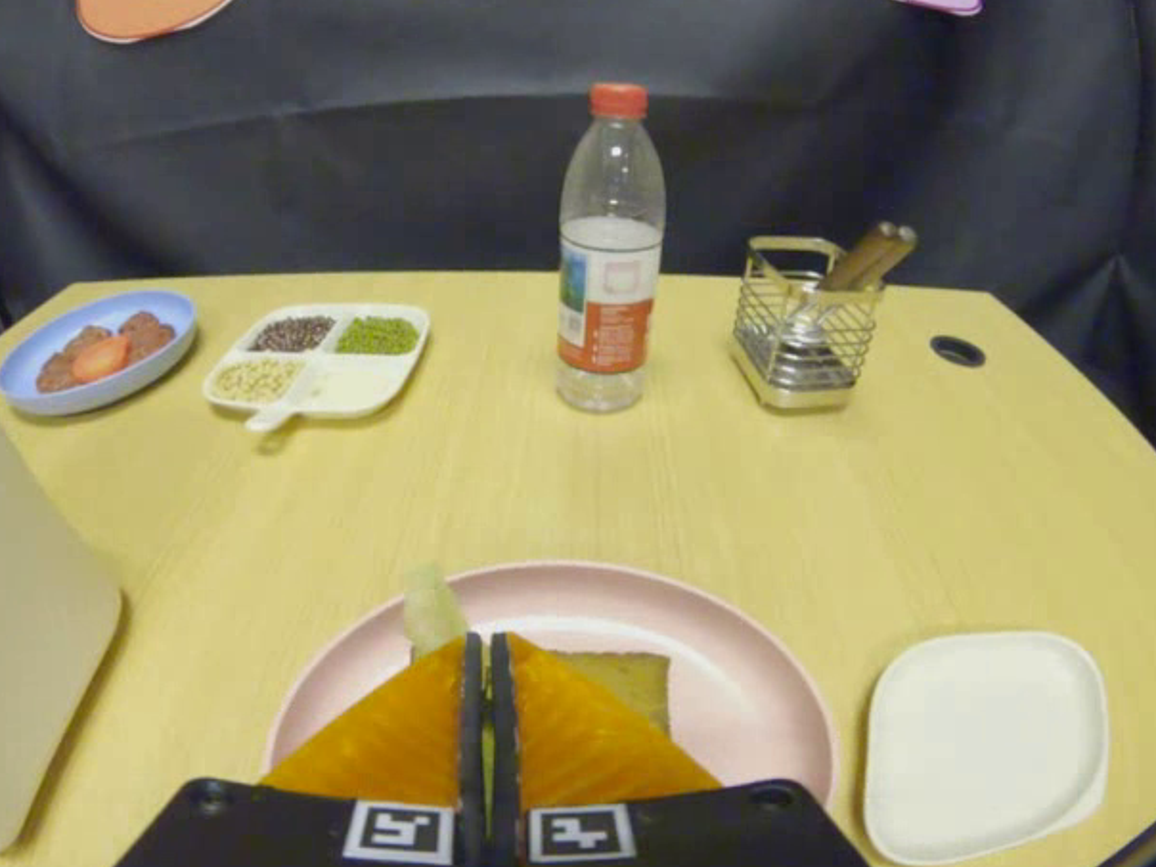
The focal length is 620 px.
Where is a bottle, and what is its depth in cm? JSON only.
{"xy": [611, 219], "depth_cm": 35.2}
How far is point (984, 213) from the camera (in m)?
0.651
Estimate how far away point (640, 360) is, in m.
0.414
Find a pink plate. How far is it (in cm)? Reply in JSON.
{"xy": [747, 707], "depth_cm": 20.8}
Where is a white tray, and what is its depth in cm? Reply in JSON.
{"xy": [355, 381], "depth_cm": 44.7}
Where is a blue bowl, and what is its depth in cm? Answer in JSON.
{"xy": [152, 299], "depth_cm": 55.6}
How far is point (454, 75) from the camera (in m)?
0.646
